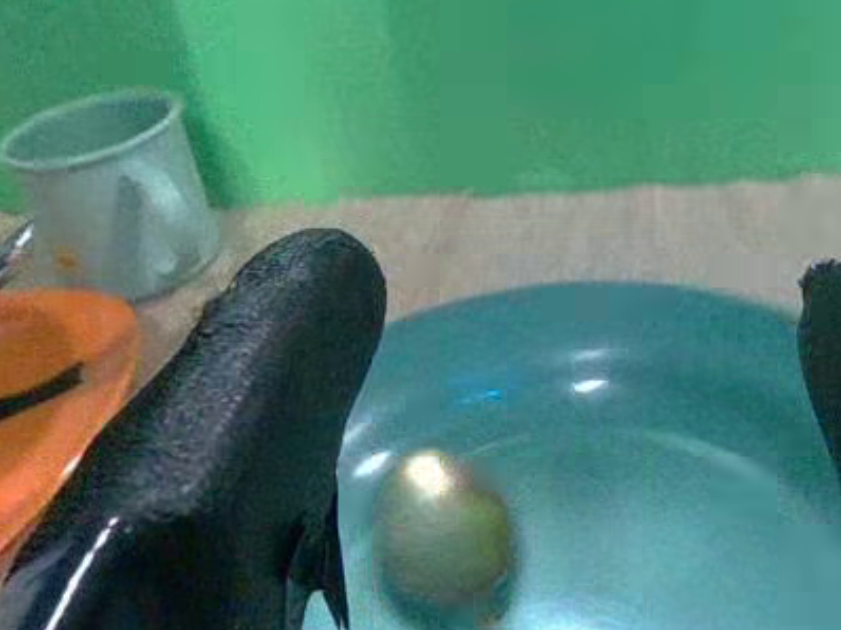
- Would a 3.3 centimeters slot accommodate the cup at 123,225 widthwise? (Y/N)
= N
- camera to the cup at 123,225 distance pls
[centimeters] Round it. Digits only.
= 38
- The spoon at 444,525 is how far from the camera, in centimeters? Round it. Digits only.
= 24
